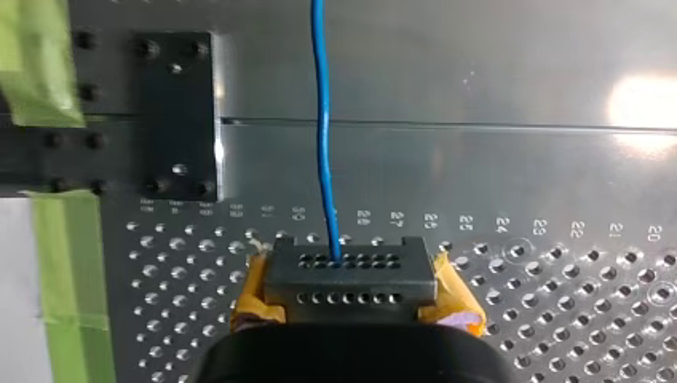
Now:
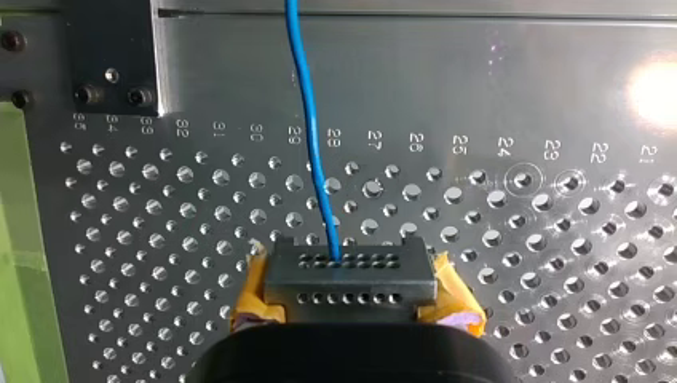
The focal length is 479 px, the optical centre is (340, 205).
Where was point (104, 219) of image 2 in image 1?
[163, 285]
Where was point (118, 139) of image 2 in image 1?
[180, 219]
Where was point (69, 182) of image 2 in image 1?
[133, 255]
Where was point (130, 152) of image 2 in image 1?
[189, 229]
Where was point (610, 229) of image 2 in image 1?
[589, 288]
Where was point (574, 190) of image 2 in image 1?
[558, 259]
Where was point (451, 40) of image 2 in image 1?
[456, 144]
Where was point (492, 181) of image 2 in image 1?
[493, 251]
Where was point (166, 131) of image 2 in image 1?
[222, 213]
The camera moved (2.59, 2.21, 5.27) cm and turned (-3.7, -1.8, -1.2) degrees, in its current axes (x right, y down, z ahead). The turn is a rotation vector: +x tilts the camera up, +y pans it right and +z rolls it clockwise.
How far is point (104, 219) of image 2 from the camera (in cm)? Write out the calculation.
In image 1: (163, 285)
Lens distortion: small
Without the rotation = (163, 285) rotated by (3.7, 1.8, 1.2) degrees = (180, 249)
Disparity in x = 180 - 104 = 76 px
Pixels from centre = 180 - 340 = -160 px
Depth = (focal length * move right - pixels from centre * move ahead) / disparity = (479 * 2.59 - (-160) * 5.27) / 76 = (1240.61 - (-843.2)) / 76 = 2083.81 / 76 = 27.4 cm
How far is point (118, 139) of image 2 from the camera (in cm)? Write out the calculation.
In image 1: (180, 219)
Lens distortion: small
Without the rotation = (180, 219) rotated by (3.7, 1.8, 1.2) degrees = (197, 185)
Disparity in x = 197 - 118 = 79 px
Pixels from centre = 197 - 340 = -143 px
Depth = (focal length * move right - pixels from centre * move ahead) / disparity = (479 * 2.59 - (-143) * 5.27) / 79 = (1240.61 - (-753.61)) / 79 = 1994.22 / 79 = 25.2 cm
